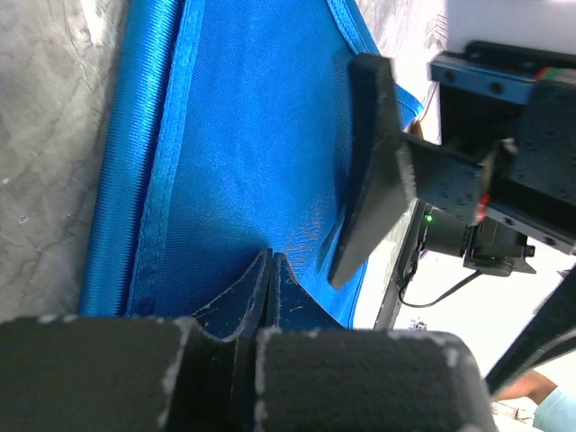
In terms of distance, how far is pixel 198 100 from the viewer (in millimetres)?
100

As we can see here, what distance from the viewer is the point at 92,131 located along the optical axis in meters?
0.079

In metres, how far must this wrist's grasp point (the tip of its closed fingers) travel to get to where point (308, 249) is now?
0.046

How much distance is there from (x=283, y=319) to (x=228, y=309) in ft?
0.049

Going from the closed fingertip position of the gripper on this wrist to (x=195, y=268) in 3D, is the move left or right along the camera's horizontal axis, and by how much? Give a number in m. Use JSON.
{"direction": "left", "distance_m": 0.024}

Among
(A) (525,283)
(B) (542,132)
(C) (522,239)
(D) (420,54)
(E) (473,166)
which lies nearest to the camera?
(B) (542,132)

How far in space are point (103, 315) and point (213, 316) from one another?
2.8 cm

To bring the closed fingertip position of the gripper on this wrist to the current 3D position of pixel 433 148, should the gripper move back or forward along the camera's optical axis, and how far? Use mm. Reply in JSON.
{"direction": "forward", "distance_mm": 27}

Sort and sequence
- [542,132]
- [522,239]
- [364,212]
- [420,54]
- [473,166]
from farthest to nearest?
[522,239]
[420,54]
[364,212]
[473,166]
[542,132]

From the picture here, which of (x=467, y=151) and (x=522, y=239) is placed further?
(x=522, y=239)

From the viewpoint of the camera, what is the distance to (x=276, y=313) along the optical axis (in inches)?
3.24

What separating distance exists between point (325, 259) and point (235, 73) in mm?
131

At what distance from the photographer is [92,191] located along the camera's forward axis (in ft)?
0.268

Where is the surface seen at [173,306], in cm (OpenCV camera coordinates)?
(-3.5, 2.7, 10.9)

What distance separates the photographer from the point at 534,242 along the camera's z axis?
413mm

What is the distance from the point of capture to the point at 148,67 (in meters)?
0.081

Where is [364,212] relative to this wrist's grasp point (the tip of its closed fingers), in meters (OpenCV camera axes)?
(0.047, -0.020, 0.035)

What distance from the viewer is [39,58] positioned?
67 mm

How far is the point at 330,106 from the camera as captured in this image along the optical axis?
175 millimetres

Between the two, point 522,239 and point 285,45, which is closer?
point 285,45

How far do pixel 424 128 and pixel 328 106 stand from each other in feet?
0.987

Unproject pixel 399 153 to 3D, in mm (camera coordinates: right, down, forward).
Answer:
(58, -33, 180)

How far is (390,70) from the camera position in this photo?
151mm

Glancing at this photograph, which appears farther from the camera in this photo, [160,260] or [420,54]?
[420,54]

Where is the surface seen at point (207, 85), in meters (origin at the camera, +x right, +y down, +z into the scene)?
(-0.023, -0.038, 0.102)

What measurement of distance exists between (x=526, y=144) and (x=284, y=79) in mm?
97
